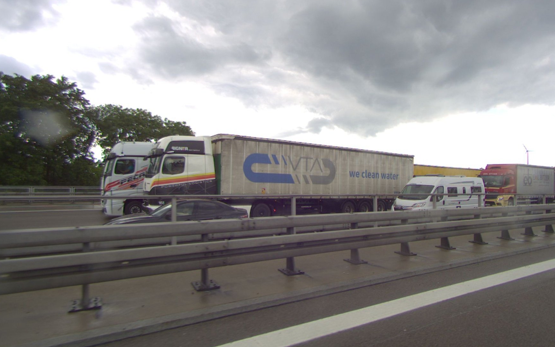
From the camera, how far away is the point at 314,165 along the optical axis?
55.7 feet

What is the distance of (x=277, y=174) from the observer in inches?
622

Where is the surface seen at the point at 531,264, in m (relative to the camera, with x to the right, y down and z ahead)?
(4.54, 1.57, 5.49)

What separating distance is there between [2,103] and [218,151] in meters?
30.5

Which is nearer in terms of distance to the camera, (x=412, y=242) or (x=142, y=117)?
(x=412, y=242)

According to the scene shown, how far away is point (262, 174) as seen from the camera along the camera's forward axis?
50.5ft

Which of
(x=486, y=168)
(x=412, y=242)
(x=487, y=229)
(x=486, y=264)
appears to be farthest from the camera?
(x=486, y=168)

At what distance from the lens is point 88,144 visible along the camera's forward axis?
42.1 meters

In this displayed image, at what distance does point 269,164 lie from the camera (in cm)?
1557

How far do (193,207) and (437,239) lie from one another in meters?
7.21

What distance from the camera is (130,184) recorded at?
16.0 meters

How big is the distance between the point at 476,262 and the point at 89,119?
49355 mm

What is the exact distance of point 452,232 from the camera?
21.7 ft

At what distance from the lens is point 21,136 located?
3183 cm

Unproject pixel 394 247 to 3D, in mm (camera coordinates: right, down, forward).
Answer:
(2302, 1407, 6127)

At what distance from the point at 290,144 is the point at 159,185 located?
6.64m

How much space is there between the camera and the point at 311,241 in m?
4.64

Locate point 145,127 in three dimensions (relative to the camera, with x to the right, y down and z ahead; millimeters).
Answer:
(-19661, -6607, 47806)

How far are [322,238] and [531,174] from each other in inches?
1335

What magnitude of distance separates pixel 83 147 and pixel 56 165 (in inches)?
338

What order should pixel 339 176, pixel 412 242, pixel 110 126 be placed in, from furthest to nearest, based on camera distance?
pixel 110 126 → pixel 339 176 → pixel 412 242

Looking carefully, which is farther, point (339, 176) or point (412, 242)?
point (339, 176)
